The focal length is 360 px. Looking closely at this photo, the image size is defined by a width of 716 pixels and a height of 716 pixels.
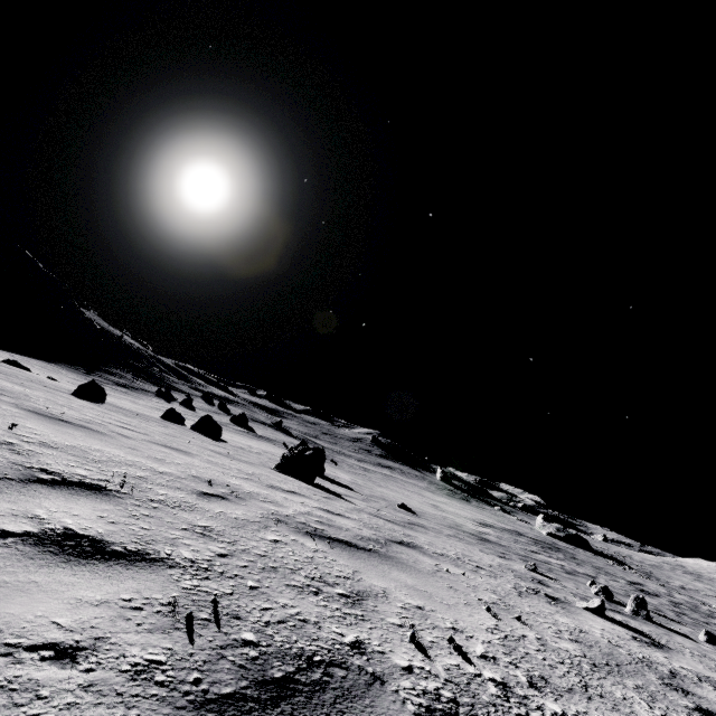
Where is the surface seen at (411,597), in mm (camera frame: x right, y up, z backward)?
(388, -1754, -2617)

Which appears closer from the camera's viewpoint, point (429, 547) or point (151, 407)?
point (429, 547)

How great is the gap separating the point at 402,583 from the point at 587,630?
2.30 m

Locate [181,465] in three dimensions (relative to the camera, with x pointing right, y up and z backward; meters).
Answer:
(-2.28, -1.40, -4.64)

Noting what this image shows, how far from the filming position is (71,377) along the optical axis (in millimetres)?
27516

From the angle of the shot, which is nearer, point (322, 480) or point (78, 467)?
point (78, 467)

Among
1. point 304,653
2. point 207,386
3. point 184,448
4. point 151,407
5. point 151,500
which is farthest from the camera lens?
point 207,386

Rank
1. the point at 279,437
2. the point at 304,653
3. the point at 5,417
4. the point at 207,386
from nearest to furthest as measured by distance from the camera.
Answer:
the point at 304,653 → the point at 5,417 → the point at 279,437 → the point at 207,386

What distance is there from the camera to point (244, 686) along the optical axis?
44.5 inches

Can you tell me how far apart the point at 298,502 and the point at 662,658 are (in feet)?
14.1

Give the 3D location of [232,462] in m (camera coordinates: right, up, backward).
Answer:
(-2.63, -2.19, -7.48)

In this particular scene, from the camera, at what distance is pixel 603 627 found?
4.16m

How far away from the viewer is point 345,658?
1.50 m

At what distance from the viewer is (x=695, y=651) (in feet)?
15.8

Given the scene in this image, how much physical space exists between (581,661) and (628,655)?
1149mm

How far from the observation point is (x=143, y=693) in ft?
3.19

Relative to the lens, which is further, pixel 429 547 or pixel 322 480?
pixel 322 480

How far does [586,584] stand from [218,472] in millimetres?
10359

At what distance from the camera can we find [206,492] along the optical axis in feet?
11.9

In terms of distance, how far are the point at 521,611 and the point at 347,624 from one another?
2500 millimetres

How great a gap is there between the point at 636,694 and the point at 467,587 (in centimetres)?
146

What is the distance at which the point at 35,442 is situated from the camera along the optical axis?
126 inches

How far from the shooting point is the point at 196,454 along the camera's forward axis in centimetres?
649
